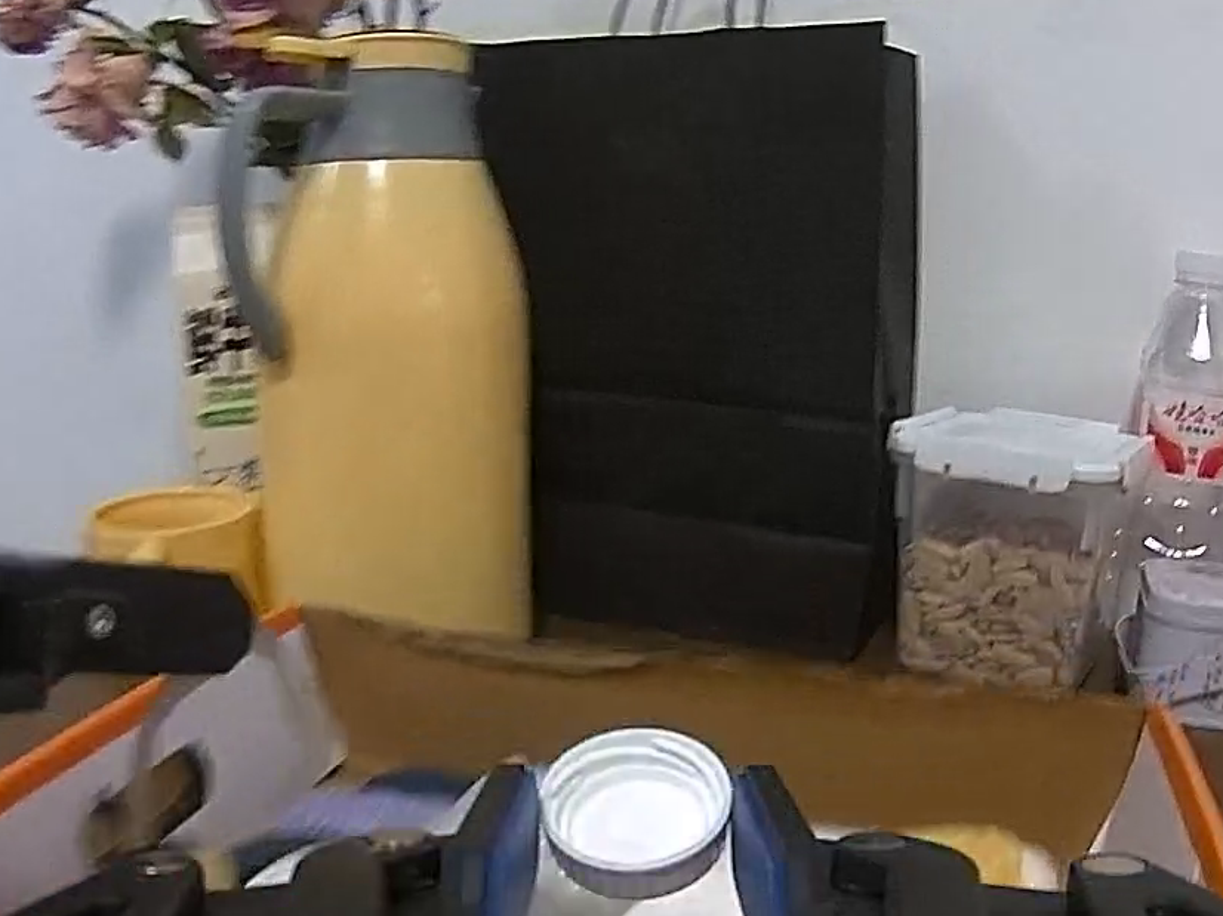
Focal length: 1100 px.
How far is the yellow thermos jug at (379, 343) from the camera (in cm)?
52.1
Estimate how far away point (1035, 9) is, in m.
0.549
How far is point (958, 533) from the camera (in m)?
0.518
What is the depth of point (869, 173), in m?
0.503
